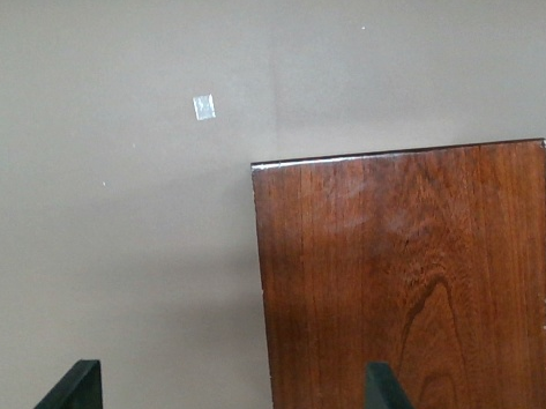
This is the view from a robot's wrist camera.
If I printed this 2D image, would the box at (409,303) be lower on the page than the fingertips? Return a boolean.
False.
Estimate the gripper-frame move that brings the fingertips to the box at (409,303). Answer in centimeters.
It's 14.0 cm right, 4.6 cm down and 22.7 cm forward in the gripper's frame.
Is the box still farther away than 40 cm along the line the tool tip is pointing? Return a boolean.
false
